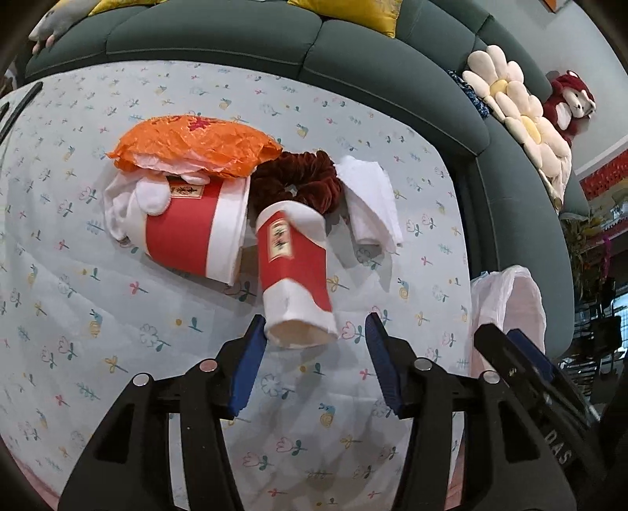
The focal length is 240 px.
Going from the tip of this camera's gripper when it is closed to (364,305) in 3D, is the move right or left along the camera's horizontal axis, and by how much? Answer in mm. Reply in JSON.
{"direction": "right", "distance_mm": 43}

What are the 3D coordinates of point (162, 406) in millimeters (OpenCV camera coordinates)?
(-54, 54, 61)

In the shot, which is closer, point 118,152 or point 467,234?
point 118,152

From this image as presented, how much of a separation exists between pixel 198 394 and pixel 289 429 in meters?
0.124

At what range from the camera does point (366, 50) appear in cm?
51.6

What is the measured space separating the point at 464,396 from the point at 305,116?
29.4cm

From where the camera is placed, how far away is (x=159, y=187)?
0.430 ft

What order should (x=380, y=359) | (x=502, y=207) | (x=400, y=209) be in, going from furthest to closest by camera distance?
(x=502, y=207) → (x=400, y=209) → (x=380, y=359)

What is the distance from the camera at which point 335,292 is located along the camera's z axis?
0.196 meters

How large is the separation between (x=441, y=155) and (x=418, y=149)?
0.584m

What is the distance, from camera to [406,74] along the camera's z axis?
1.783ft

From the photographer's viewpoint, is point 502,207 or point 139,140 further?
point 502,207

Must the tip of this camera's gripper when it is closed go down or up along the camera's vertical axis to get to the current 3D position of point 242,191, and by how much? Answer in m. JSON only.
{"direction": "up", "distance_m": 0.078}

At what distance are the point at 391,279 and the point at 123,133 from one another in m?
0.318

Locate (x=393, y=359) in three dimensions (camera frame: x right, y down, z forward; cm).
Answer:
(3.0, 4.0, 8.3)

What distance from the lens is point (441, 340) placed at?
0.218 meters

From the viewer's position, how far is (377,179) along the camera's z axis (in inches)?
9.36

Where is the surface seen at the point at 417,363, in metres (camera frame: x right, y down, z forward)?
(0.037, 0.039, 0.076)

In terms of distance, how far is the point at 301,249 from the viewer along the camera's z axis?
13.9 cm

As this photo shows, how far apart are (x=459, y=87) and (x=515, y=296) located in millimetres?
851

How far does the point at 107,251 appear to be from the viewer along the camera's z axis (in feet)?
0.463

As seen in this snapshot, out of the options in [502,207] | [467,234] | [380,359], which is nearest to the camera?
[380,359]

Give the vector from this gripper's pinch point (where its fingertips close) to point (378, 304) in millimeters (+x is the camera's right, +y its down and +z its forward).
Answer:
(56, 8, 75)

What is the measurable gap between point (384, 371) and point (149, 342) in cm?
15.5

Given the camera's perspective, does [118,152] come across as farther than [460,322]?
No

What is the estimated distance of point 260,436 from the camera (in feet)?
0.455

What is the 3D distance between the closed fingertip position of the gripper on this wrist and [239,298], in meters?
0.068
